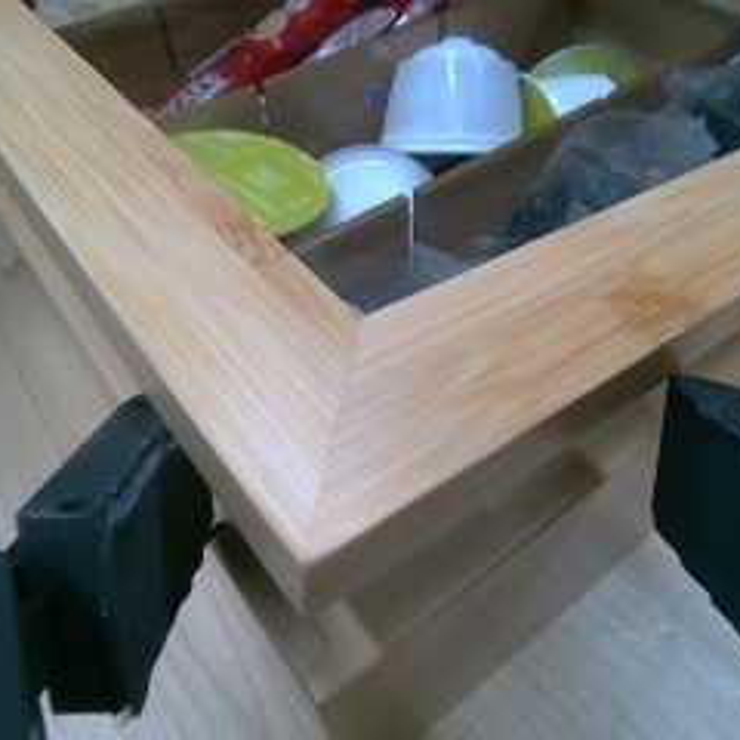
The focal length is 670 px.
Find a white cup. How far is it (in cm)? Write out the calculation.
Location: (454, 100)
Edge pixels: (393, 95), (516, 95)
Span in pixels = 516 - 393 = 123 px
Actual span ~ 3.7 cm
Distance from the camera = focal length * actual span / span in pixels = 670 * 3.7 / 123 = 20.2 cm
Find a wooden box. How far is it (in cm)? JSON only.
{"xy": [417, 439], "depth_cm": 7.0}
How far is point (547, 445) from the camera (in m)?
0.08
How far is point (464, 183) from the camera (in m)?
0.16
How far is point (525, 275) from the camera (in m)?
0.09
